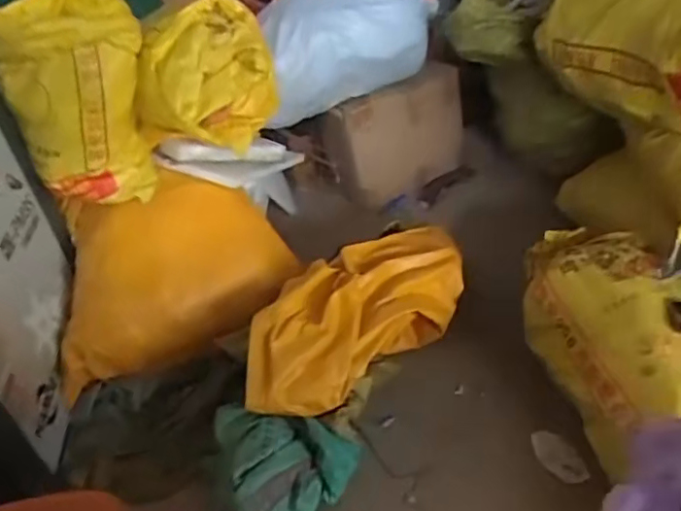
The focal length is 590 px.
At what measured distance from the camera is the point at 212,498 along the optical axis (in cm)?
129.6

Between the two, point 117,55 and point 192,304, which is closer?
point 117,55

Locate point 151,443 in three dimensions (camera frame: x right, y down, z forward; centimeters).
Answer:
(-45.1, 44.8, 142.2)

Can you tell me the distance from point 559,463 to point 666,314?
1.298 ft

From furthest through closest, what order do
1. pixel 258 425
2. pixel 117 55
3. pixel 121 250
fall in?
pixel 121 250
pixel 117 55
pixel 258 425

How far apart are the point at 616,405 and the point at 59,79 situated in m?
1.370

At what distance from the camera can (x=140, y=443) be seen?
142.3 cm

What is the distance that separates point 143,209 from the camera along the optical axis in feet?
5.106

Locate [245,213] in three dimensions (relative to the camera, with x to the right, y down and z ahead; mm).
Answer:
(-262, -116, 1630)

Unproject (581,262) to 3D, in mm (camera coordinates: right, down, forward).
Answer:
(529, 16, 1286)

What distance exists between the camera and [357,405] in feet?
4.386

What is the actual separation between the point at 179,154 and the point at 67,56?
1.140ft

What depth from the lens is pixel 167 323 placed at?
61.84 inches

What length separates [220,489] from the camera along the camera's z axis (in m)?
1.300

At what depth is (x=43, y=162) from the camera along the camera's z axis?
1.474 metres

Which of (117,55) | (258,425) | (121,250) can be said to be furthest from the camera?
(121,250)

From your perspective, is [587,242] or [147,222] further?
[147,222]

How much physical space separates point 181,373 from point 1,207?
22.74 inches

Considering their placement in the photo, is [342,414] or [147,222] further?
[147,222]

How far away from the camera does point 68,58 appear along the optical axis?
132.2cm

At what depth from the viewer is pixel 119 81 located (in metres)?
1.410

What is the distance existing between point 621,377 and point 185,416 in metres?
1.006

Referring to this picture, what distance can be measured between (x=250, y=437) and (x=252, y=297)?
0.487 meters
